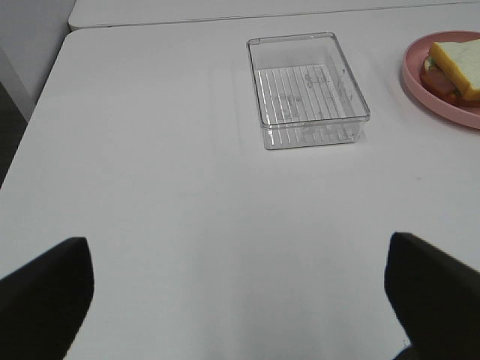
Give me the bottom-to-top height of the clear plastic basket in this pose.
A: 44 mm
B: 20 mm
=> A: 44 mm
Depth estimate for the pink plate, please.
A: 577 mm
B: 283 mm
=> A: 577 mm
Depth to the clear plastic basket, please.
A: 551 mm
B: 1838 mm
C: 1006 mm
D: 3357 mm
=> A: 551 mm
